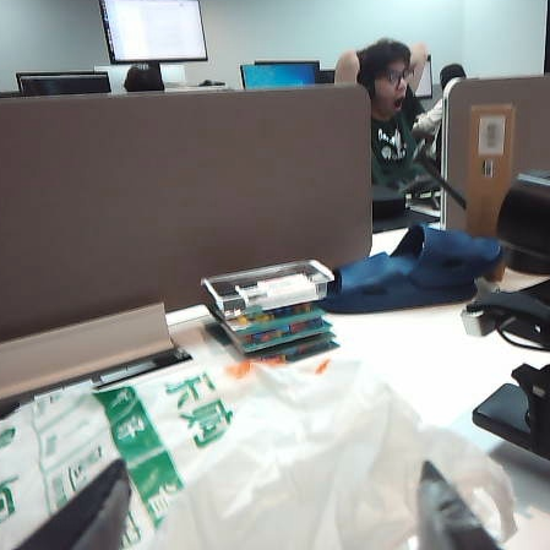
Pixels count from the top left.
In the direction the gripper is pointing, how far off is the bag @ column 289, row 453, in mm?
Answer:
about 134 millimeters
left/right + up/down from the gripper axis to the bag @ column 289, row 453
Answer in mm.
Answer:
left 10 millimeters, then down 145 millimeters
